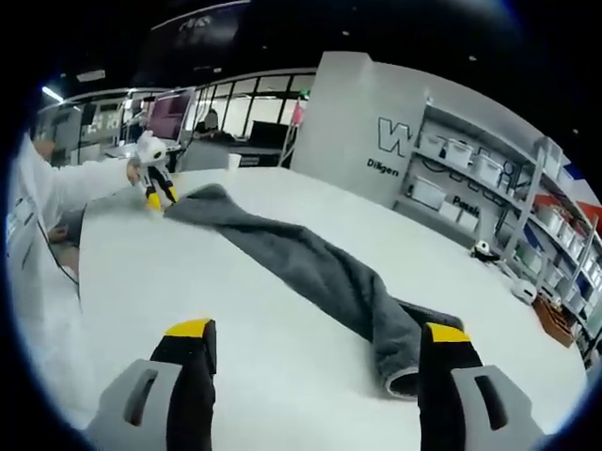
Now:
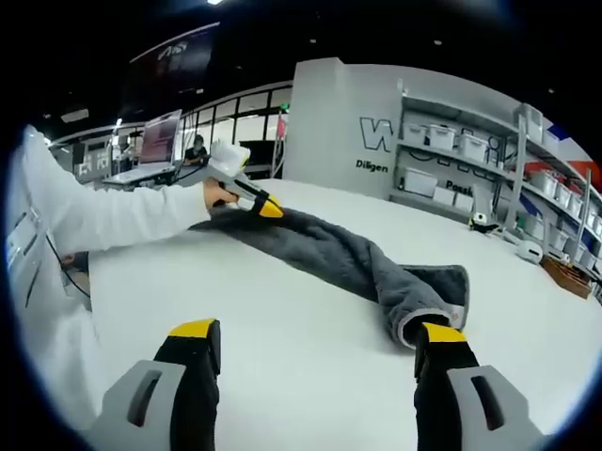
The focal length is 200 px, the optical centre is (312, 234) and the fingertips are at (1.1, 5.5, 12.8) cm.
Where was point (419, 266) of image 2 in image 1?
[417, 306]
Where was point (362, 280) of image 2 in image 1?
[360, 316]
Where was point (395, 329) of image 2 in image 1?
[384, 380]
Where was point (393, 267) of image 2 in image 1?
[394, 309]
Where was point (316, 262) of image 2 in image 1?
[315, 288]
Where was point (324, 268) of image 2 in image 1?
[323, 295]
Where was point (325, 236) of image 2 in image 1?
[329, 257]
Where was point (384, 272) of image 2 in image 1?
[384, 316]
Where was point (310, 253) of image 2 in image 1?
[311, 277]
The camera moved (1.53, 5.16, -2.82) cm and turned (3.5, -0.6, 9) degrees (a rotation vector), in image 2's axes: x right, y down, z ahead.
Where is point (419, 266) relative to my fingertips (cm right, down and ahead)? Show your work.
Same point in image 1: (417, 306)
Lens distortion: too large to triangulate
Estimated depth ≈ 30.2 cm
Right of the camera ≈ 18.2 cm
Down from the camera ≈ 5.5 cm
Offset = (right, down, depth) - fingertips = (18.2, 5.5, 30.2) - (1.1, 5.5, 12.8) = (17.1, 0.0, 17.4) cm
Is that point where the fingertips would close? no
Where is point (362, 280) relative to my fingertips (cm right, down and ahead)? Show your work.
Same point in image 1: (360, 316)
Lens distortion: too large to triangulate
Estimated depth ≈ 29.1 cm
Right of the camera ≈ 7.6 cm
Down from the camera ≈ 7.0 cm
Offset = (right, down, depth) - fingertips = (7.6, 7.0, 29.1) - (1.1, 5.5, 12.8) = (6.5, 1.5, 16.3) cm
Is that point where the fingertips would close? no
